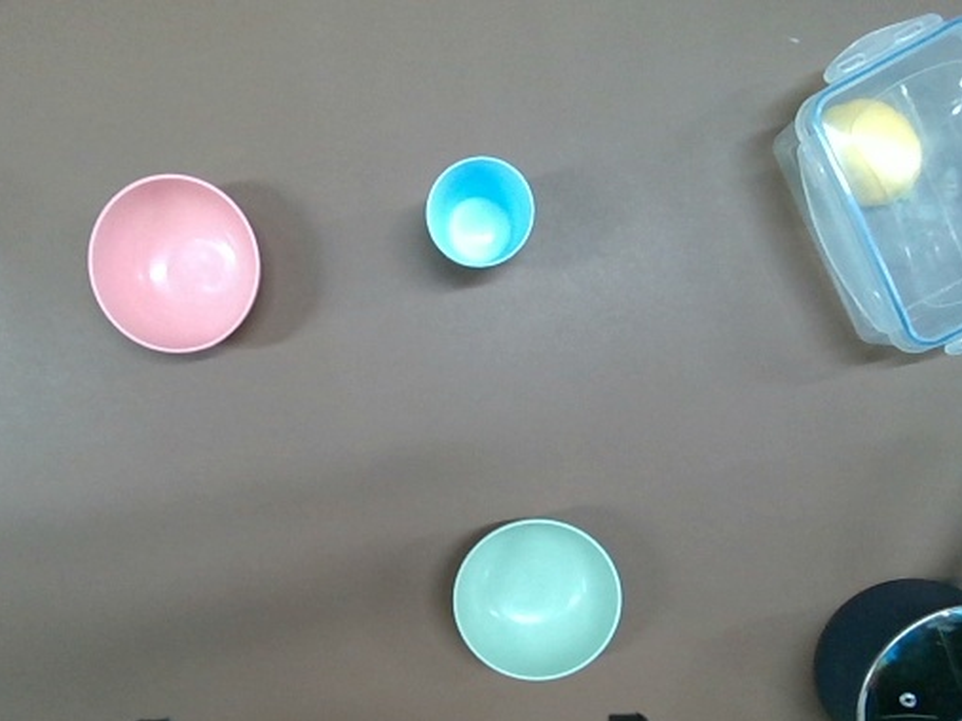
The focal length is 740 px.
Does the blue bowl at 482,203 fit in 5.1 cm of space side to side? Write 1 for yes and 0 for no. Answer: 0
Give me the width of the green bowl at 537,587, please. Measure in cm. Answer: 14 cm
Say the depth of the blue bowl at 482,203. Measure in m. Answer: 0.59 m
